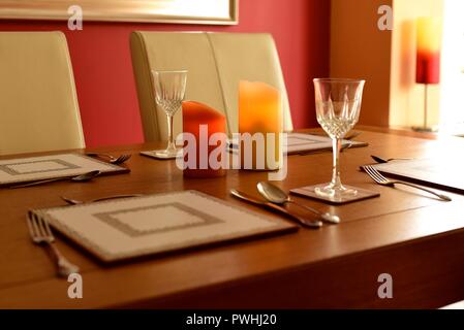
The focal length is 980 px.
- Taking depth into account, what's the distance between the chair back cushion near (205, 72) and the wine glass bowl near (337, 122)? Give it in m. Digits only.
= 1.02
- Tell me the distance from the viewpoint to the wine glass bowl near (337, 122). Give it in m. Digits only.
= 1.50
- Compute the depth of the point at (202, 275) in camera coordinates. Give it in m. Digits only.
= 1.16
- Please determine how far apart the point at (94, 278) and the beige placemat near (158, 224) are. Give it in m. Digits only.
= 0.18
- distance camera the beige placemat near (158, 224)
Give it in m. Digits only.
= 1.31
- what depth is the chair back cushion near (205, 72) at
Give it in m. Digits only.
= 2.49
- Which has the lower depth value, the red cylindrical lamp or the point at (212, 221)?
= point at (212, 221)
